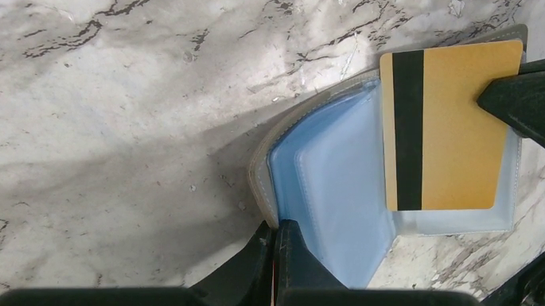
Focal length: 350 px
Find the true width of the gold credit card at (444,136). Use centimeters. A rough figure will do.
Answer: 5 cm
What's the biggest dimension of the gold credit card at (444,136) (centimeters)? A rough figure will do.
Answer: 8 cm
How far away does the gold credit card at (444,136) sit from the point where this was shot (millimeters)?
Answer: 154 mm
